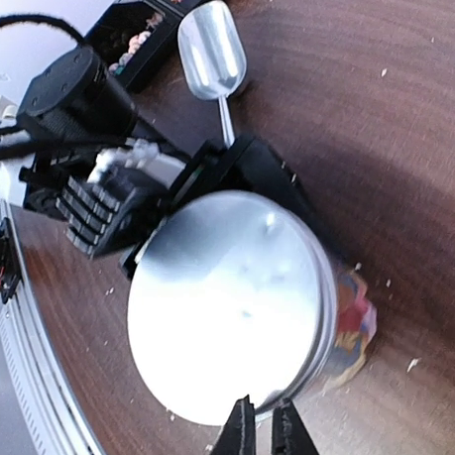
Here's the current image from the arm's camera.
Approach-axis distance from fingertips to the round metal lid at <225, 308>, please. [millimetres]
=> It's 29 millimetres.
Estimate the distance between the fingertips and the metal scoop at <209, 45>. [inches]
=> Around 11.8 inches, I'd say.
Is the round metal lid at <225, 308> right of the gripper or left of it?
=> Left, no doubt.
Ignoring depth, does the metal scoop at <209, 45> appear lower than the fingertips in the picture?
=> No.
